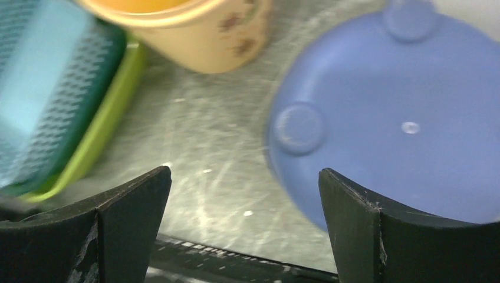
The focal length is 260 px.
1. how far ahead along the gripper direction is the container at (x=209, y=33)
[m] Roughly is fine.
about 0.19 meters
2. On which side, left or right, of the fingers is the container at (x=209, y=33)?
left
